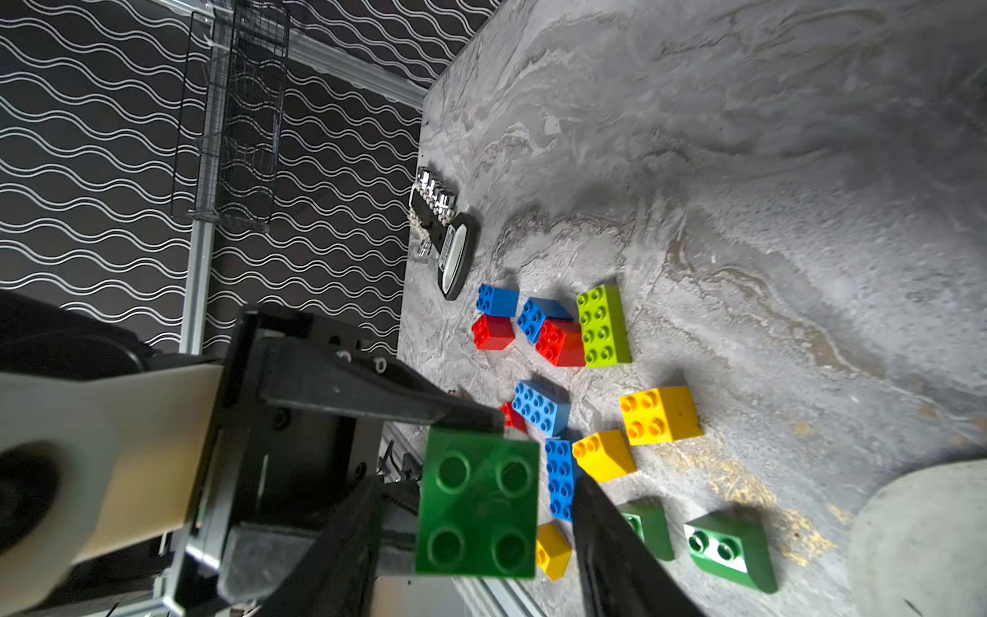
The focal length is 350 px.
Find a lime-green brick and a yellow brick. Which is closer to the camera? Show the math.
Lime-green brick: at (601, 311), depth ≈ 29.4 cm
Yellow brick: at (659, 412), depth ≈ 22.7 cm
Depths: 22.7 < 29.4
Closer to the camera: yellow brick
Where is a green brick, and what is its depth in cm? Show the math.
Location: (478, 510)
Edges: (420, 500), (537, 505)
Size in pixels = sqrt((537 - 420)^2 + (505 - 500)^2) = 117 px
Actual size ≈ 3.1 cm
Distance from the camera = focal length * actual size / size in pixels = 350 * 3.1 / 117 = 9.3 cm
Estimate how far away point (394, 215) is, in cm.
84.2
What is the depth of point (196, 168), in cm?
63.6
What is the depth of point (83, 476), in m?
0.081
